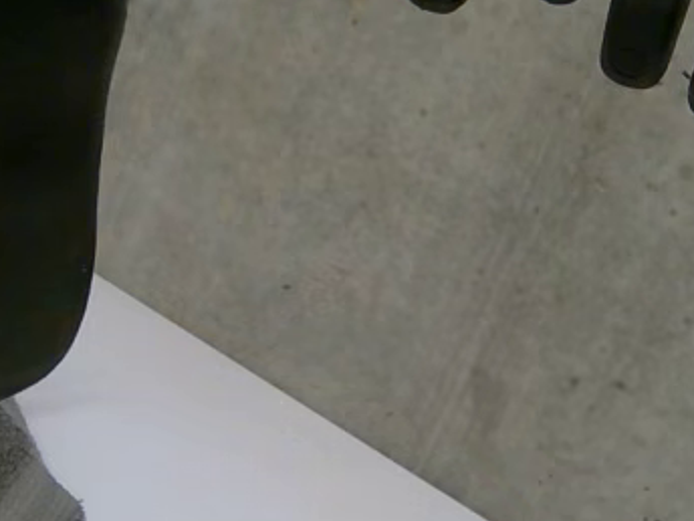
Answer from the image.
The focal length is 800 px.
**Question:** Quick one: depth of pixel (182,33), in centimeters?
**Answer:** Somewhere near 91.4 centimeters.

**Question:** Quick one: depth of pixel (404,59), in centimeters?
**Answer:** Somewhere near 77.2 centimeters.

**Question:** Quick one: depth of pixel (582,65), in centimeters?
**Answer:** Somewhere near 68.4 centimeters.

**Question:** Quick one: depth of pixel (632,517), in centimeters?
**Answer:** Somewhere near 65.2 centimeters.

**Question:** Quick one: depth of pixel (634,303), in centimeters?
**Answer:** Somewhere near 65.7 centimeters.

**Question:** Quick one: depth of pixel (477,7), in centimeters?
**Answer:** Somewhere near 73.5 centimeters.

